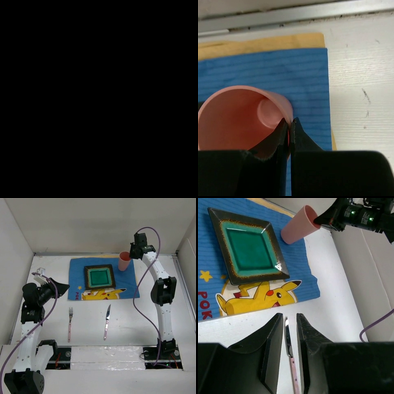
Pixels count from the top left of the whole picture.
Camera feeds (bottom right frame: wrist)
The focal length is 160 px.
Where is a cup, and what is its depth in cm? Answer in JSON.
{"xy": [298, 230], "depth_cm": 53.4}
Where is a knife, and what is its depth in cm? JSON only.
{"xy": [289, 345], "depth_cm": 46.1}
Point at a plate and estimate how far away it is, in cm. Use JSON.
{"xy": [249, 247], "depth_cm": 46.1}
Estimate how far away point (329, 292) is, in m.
0.707
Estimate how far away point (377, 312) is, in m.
0.831
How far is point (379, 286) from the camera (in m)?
0.818
